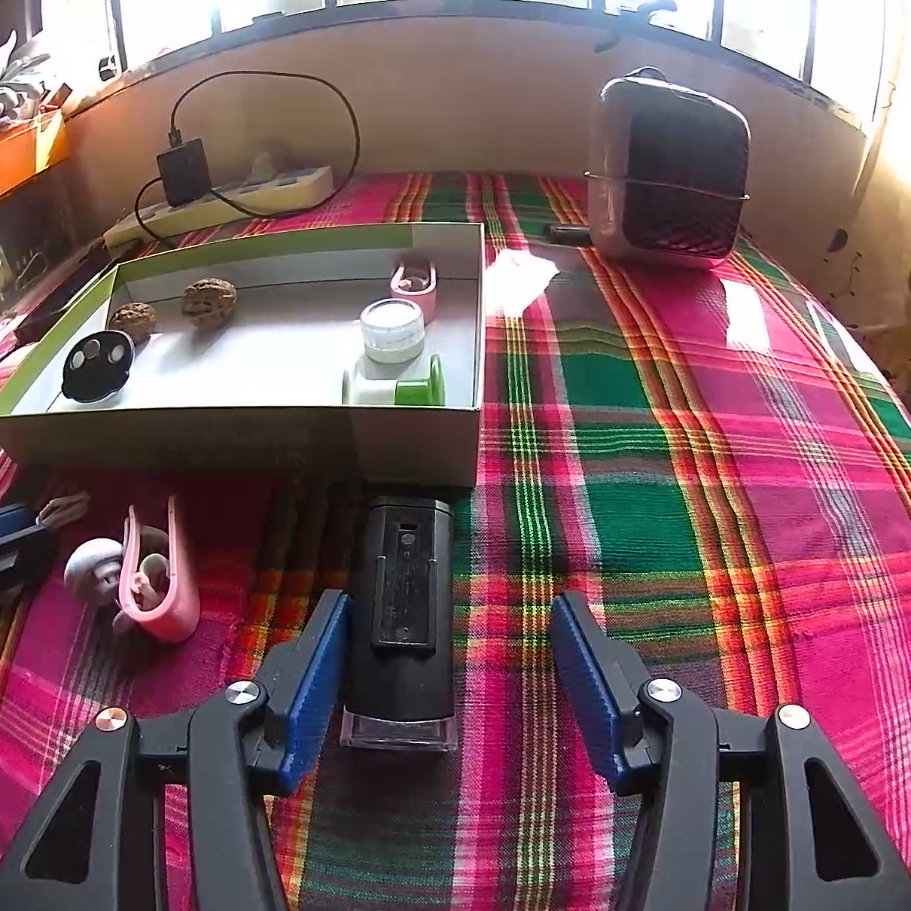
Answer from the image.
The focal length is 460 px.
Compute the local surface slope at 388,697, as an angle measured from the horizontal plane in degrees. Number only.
9

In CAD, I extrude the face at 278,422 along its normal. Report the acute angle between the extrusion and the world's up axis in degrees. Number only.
90

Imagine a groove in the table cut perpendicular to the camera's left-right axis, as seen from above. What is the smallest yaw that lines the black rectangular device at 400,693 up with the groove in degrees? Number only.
1

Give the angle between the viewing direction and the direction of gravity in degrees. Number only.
42

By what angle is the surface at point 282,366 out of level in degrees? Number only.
2

